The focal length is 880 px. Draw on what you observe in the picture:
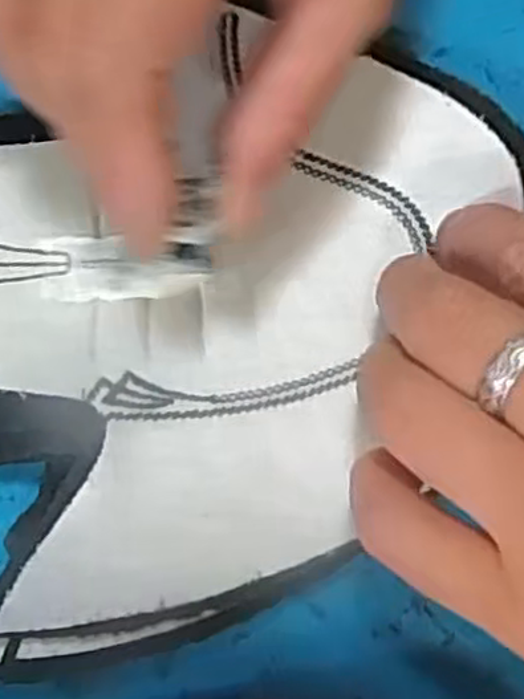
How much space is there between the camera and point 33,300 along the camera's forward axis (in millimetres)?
218

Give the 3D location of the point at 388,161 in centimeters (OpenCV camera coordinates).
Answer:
(3.2, -4.8, 23.3)

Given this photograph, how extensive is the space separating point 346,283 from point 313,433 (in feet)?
0.13

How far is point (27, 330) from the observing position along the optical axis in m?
0.21

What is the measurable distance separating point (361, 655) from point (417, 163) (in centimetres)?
12.4

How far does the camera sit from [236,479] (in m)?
0.21

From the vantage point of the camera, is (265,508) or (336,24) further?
(265,508)

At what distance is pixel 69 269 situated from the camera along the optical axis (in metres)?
0.22

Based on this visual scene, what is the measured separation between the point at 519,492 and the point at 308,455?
6.5 centimetres

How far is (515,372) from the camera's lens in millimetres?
162

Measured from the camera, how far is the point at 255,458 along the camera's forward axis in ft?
0.69

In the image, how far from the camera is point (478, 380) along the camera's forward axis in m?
0.17

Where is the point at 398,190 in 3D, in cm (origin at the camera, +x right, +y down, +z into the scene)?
(3.4, -4.0, 23.1)

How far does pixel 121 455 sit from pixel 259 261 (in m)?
0.06

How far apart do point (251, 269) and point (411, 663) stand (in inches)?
4.09

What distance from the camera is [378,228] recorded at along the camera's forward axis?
0.23 metres

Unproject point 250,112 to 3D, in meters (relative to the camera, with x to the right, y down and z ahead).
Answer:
(-0.003, -0.048, 0.181)

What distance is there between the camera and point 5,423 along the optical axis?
0.680ft

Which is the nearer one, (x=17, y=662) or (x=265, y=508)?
(x=17, y=662)
